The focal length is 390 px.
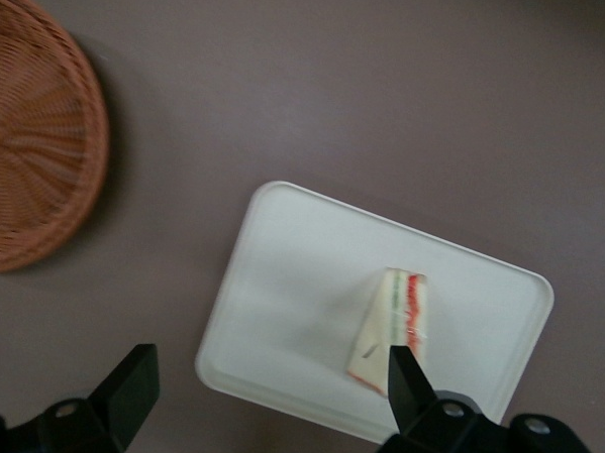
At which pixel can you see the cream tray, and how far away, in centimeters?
[292,301], 47.2 centimeters

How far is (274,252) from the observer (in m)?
0.465

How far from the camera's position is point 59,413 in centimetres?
10.2

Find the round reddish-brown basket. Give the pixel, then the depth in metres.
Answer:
(31,130), 0.436 metres

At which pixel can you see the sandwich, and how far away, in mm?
[389, 326], 440 mm

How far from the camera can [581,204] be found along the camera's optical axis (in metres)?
0.463

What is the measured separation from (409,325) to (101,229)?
0.371m

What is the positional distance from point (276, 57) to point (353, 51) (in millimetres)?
87

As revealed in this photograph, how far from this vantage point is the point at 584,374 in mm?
487

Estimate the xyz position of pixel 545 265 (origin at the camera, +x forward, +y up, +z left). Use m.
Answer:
(0.471, -0.048, -0.296)

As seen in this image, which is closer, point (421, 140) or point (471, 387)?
point (421, 140)

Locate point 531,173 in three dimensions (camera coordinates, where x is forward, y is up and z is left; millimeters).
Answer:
(459, 64, -271)

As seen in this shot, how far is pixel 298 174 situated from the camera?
18.00 inches

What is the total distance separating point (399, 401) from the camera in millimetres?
130

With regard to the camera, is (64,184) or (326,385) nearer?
(64,184)

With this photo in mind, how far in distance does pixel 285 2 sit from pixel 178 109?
170 millimetres

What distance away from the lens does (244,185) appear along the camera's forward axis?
1.503ft

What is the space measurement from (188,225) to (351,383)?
27.9 cm

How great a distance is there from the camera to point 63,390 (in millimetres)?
483
